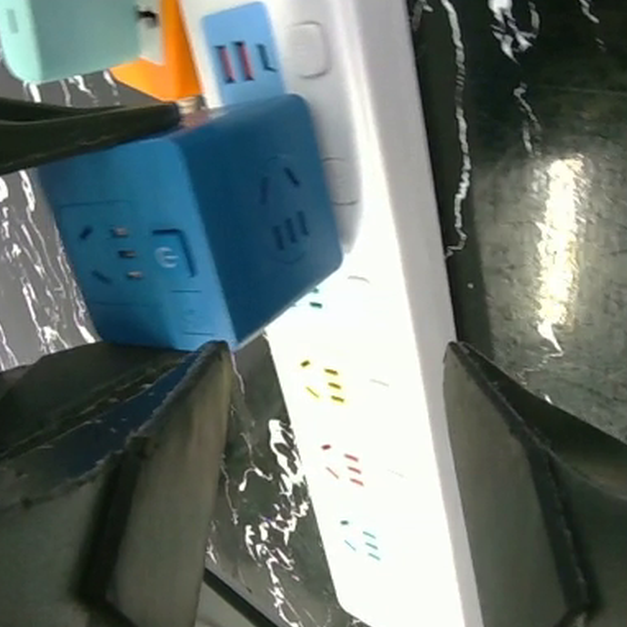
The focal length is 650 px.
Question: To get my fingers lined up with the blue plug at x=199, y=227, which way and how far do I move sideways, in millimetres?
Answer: Left 33 mm

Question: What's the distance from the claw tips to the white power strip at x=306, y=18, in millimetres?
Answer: Approx. 102 mm

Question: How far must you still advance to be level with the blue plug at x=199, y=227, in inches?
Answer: Approx. 1.1 in

